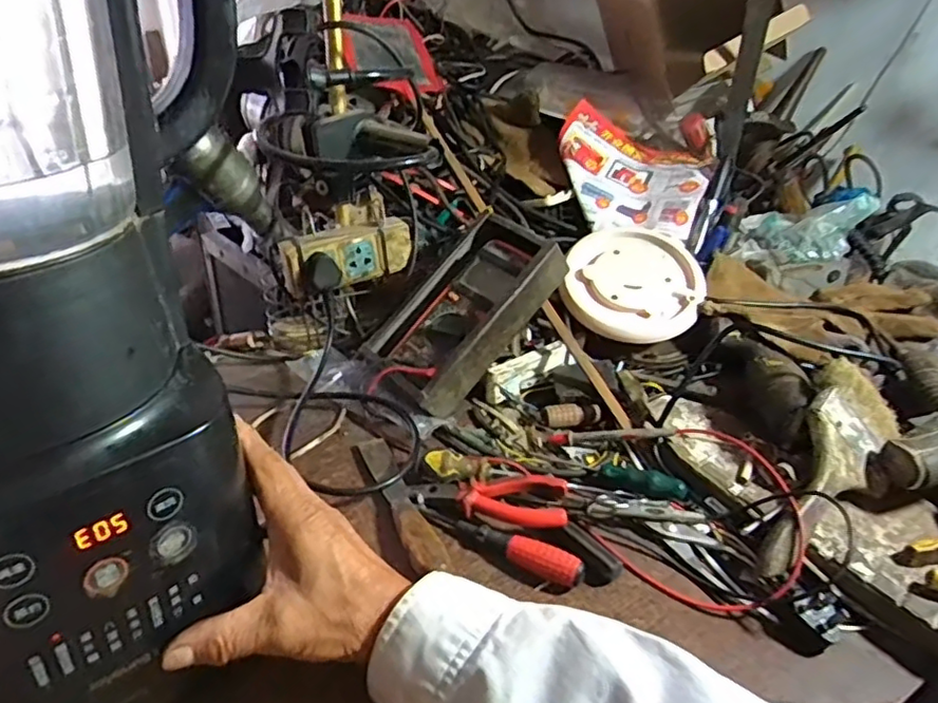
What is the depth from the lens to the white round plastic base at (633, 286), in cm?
73.0
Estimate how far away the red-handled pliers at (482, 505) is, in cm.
52.1
